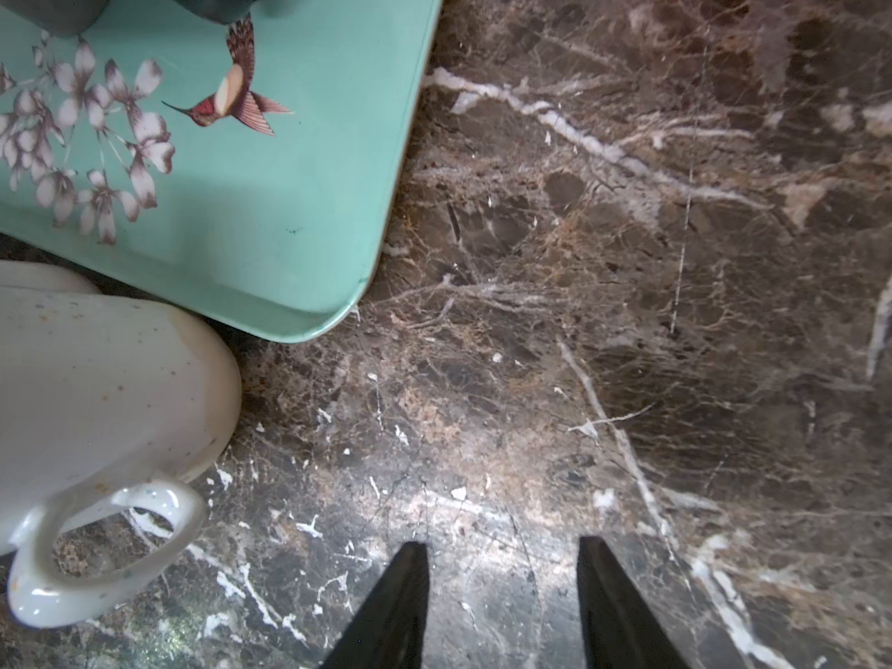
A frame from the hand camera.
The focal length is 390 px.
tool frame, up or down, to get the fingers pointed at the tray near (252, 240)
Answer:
up
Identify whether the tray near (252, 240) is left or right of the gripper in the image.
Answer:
left
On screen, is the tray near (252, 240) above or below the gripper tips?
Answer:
Above.
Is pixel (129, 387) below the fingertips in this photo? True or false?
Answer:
False.
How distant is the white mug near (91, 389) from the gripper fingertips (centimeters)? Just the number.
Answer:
15.2
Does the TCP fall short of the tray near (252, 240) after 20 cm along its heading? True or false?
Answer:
False.
